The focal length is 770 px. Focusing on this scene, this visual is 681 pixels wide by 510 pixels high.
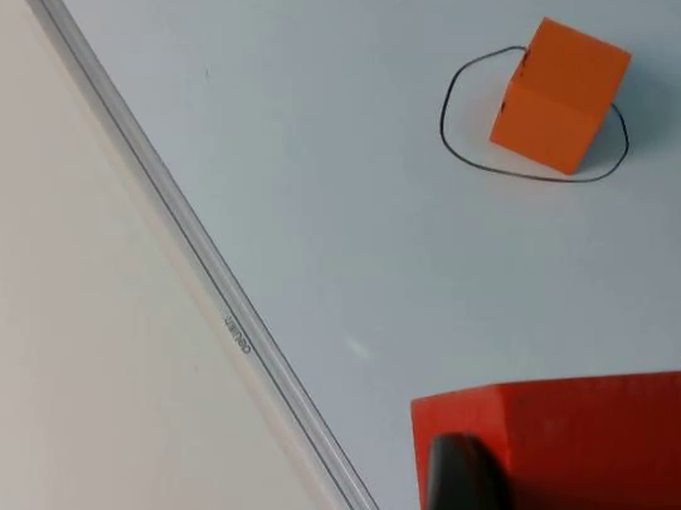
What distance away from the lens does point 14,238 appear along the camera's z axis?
0.411 meters

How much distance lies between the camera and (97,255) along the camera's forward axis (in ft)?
1.339

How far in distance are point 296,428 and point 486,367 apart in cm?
9.9

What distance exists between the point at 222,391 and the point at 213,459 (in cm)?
3.3

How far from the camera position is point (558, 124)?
40.1 cm

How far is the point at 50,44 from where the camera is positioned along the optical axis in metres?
0.465

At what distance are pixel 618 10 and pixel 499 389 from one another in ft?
1.457

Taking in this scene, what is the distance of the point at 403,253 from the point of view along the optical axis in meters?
0.410

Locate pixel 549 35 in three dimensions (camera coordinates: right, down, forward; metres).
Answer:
(0.109, -0.114, 0.405)

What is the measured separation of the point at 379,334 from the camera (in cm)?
38.9

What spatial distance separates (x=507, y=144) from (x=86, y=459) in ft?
0.897

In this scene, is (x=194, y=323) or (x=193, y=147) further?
(x=193, y=147)

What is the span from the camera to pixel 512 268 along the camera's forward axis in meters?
0.407

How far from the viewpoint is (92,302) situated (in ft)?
1.300

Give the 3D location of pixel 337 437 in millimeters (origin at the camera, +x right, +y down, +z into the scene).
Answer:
(-1, 87, 365)

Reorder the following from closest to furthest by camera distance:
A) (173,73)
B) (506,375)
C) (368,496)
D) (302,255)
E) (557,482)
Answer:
1. (557,482)
2. (368,496)
3. (506,375)
4. (302,255)
5. (173,73)

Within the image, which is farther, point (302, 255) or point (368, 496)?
point (302, 255)
